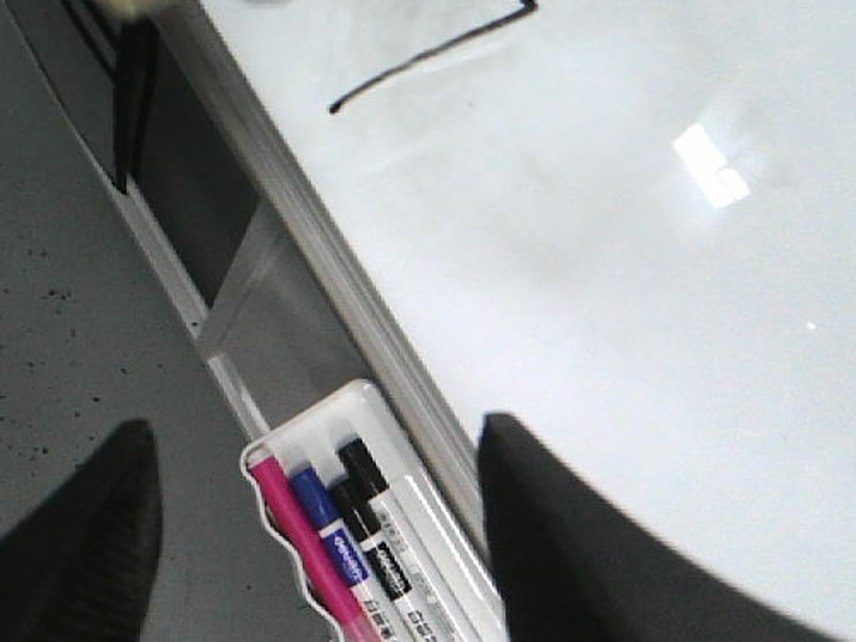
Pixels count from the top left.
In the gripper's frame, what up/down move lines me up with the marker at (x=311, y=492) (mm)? 203 millimeters down
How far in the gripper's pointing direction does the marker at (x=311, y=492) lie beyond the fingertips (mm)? Roughly 267 millimeters
